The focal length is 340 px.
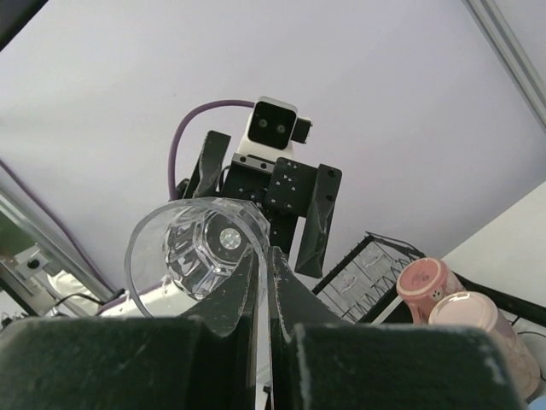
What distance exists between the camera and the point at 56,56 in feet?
2.192

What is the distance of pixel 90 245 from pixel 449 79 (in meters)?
0.877

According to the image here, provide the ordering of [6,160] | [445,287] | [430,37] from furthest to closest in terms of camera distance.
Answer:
[6,160] > [430,37] > [445,287]

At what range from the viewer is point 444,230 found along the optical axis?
2.565 ft

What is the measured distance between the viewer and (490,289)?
0.501 metres

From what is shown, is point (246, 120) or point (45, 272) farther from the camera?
point (45, 272)

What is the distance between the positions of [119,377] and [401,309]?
0.648 m

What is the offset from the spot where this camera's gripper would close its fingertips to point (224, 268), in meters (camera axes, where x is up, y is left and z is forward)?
(-0.012, 0.022, 0.027)

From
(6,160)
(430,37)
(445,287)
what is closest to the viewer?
(445,287)

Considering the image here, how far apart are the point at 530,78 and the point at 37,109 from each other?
102.3 cm

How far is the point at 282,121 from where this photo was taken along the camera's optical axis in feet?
1.052

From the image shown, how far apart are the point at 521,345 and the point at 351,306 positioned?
0.943 ft

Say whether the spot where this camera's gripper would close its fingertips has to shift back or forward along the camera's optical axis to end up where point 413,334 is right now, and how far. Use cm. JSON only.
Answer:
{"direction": "back", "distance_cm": 11.5}

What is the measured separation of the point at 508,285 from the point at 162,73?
75.9cm

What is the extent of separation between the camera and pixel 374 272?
2.135 feet

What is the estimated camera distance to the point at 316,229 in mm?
228

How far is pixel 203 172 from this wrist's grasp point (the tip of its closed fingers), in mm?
124

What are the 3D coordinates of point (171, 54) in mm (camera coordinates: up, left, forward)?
(310, 206, 671)

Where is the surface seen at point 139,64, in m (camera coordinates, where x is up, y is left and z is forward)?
(0.292, 0.272, 0.675)

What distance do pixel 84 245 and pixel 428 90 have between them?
843mm

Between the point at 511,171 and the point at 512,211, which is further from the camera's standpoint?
the point at 511,171

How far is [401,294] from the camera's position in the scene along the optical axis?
1.704ft

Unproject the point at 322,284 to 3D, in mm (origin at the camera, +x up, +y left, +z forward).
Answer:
(-172, -111, 755)

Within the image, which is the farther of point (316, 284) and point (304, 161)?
point (316, 284)

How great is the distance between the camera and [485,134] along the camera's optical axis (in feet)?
2.377

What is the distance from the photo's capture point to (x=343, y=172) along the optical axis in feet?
2.434

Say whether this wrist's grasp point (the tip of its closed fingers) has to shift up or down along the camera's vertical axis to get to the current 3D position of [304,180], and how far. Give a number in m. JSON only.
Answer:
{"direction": "up", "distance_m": 0.045}
